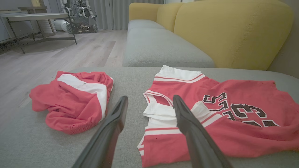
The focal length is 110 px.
farther target (pixel column 80, row 130, the yellow backrest at column 233, row 30) = yellow backrest at column 233, row 30
farther target (pixel column 124, row 21, pixel column 153, row 34) = pixel column 124, row 21
farther target (pixel column 232, row 81, pixel column 24, row 34) = pixel column 24, row 34
farther target (pixel column 242, row 25, pixel column 64, row 59) = pixel column 64, row 59
3D dist pixel column 153, row 34 to the yellow backrest at column 233, row 30 (meters) = 0.643
straight-line distance pixel column 64, row 59 to pixel column 124, row 21 (meters) = 2.541
pixel column 80, row 130 to pixel column 24, row 34 dist (meters) = 2.690
